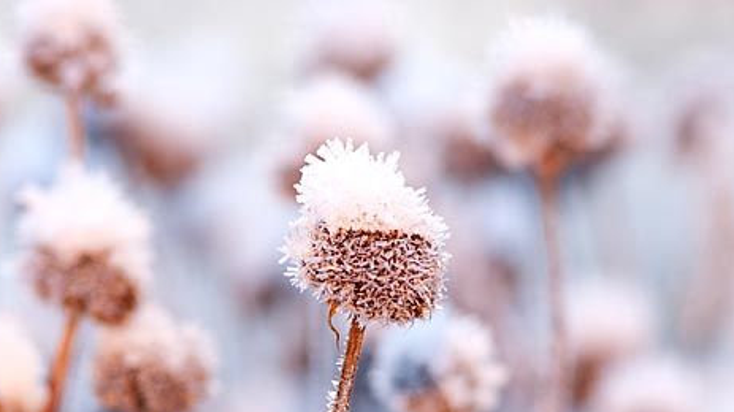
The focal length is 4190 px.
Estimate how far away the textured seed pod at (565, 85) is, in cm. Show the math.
Endpoints: (549, 17), (549, 171)
Actual size: about 2.6 cm
Size in pixels = 171 - 17 = 154 px
Distance from the camera = focal length * actual size / size in pixels = 4190 * 2.6 / 154 = 70.7 cm
